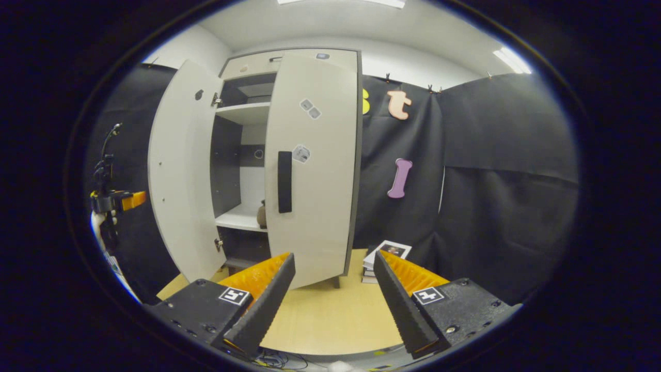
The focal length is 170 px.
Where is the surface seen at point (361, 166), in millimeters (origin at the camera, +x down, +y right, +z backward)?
(-170, 204, -1029)

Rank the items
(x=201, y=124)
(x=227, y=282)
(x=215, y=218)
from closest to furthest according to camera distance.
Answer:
(x=227, y=282), (x=201, y=124), (x=215, y=218)

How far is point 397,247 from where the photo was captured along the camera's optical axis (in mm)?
789

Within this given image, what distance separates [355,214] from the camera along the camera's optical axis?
51.1 cm

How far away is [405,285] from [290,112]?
0.438 meters

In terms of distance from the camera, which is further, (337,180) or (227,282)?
(337,180)

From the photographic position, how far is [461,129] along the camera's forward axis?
77.6 cm

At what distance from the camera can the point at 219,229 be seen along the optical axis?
1.684 feet

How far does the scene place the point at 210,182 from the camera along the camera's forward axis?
0.469 m

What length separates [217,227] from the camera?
504mm

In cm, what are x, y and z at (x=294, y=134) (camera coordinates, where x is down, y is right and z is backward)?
(-15.8, -8.9, -38.9)

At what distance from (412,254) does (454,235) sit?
415 mm

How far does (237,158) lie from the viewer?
27.45 inches

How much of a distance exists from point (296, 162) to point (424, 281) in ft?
1.276

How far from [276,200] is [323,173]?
0.148 metres

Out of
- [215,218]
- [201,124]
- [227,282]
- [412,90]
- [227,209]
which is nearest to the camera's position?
[227,282]

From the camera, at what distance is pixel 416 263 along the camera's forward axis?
1172mm

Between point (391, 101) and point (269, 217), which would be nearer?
point (269, 217)

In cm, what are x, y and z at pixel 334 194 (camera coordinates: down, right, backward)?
(1.4, 1.4, -47.0)

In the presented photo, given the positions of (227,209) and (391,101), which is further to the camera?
(391,101)

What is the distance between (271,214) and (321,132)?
28.0cm

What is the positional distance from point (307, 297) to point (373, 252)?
1.357ft

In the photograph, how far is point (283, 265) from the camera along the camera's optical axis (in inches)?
4.73
